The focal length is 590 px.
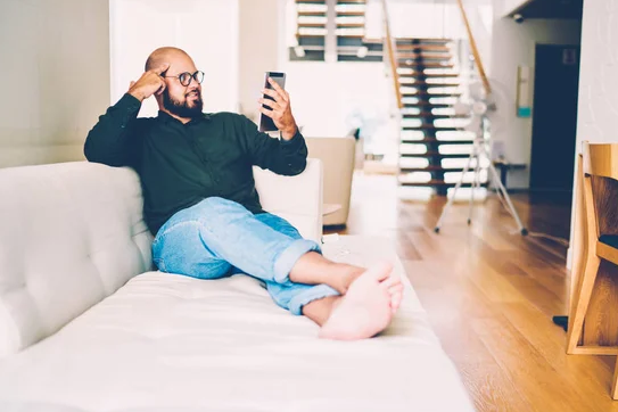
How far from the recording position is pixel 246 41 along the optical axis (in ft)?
20.4

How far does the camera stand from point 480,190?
343 inches

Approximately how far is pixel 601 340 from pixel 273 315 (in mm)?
1598

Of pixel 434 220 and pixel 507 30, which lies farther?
pixel 507 30

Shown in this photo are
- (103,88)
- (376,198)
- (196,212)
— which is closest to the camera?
(196,212)

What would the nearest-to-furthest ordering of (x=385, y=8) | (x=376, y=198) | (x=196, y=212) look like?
1. (x=196, y=212)
2. (x=376, y=198)
3. (x=385, y=8)

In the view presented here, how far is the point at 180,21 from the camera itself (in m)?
7.60

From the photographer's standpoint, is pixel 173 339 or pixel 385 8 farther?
pixel 385 8

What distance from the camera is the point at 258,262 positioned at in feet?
4.88

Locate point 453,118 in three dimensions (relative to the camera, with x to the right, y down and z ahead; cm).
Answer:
(226, -136, 927)

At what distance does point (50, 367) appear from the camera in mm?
1124

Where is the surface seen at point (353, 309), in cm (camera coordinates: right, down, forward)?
(9, 21, 123)

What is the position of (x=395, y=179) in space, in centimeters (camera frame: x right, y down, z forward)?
(155, -48, 1061)

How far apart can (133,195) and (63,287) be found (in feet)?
1.96

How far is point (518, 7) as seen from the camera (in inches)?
306

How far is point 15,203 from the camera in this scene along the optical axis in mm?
1306

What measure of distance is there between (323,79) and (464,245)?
341 inches

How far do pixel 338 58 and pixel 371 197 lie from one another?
17.4 ft

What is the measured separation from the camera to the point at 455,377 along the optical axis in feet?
3.65

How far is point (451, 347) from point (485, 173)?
23.2ft

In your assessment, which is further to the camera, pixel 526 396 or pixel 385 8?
pixel 385 8

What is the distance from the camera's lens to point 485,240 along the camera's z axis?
4.72 metres

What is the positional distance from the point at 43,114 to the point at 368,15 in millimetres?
9964
